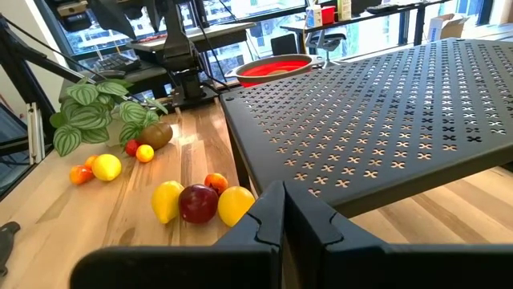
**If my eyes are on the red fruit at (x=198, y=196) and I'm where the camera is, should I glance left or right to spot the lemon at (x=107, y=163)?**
Left

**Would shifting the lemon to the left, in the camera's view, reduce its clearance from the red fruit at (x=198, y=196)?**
No

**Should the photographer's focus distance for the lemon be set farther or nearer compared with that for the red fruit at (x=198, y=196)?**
Farther

